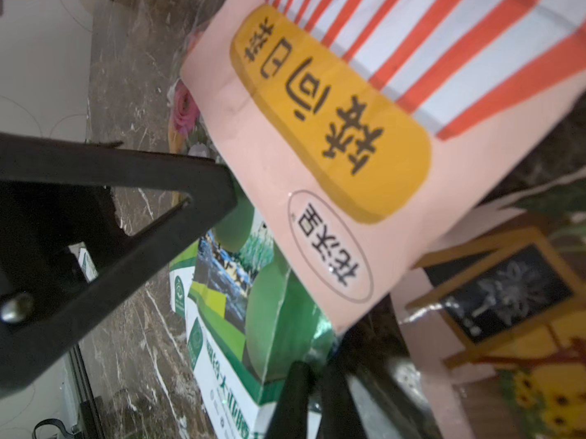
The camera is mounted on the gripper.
Q1. i need the depth for the overlying peach awning-print packet at 348,142
A1. ~71 mm.

Q2. Straight-line distance, the point at 57,313 to the overlying peach awning-print packet at 348,142?
A2. ~92 mm.

Q3. Compute the depth of the point at 16,329 in camera coordinates.
A3. ~79 mm.

Q4. Depth of the point at 388,33 from the viewer?
A4. ~65 mm.

Q5. How far does the camera sit from the point at 95,172?
A5. ~85 mm.

Q6. If I'm looking through this camera, how far away is the point at 152,12?
A6. ~245 mm.

Q7. Between the point at 152,12 and the point at 388,33, how far is it?
A7. ~260 mm.

Q8. Identify whichever of the point at 177,421 and the point at 241,410 lies farther from the camera.
A8. The point at 177,421.

